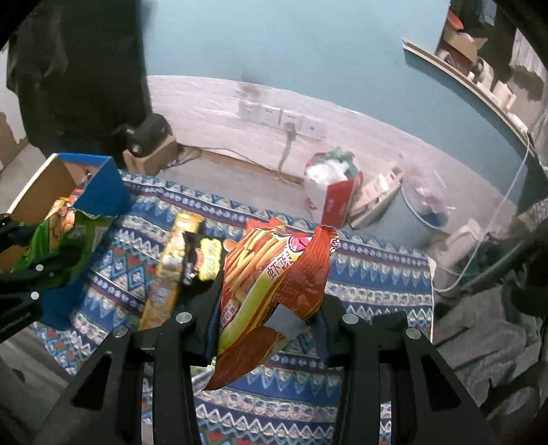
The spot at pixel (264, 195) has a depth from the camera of 923 millimeters.
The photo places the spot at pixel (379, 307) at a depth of 325 millimeters.
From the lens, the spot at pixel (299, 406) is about 221 millimeters away.
